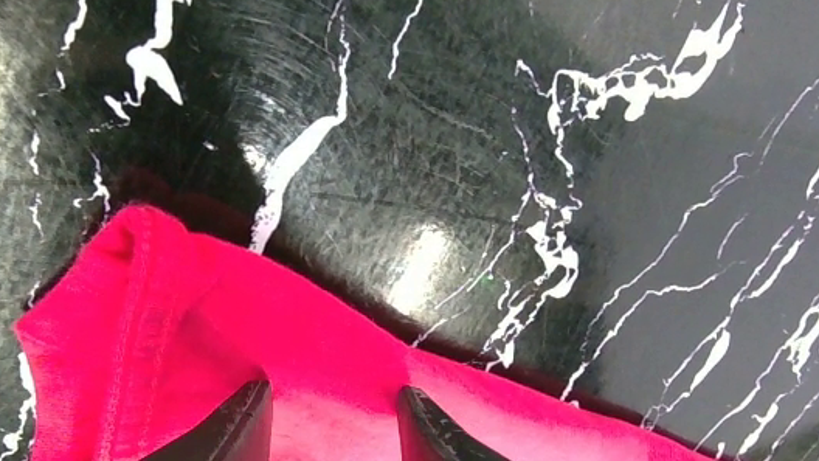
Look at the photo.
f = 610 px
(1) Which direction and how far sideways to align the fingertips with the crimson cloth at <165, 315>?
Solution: Left by 4 cm.
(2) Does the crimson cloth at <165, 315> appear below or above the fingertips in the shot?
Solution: Above.
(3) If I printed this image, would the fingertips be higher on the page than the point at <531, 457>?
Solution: Yes.
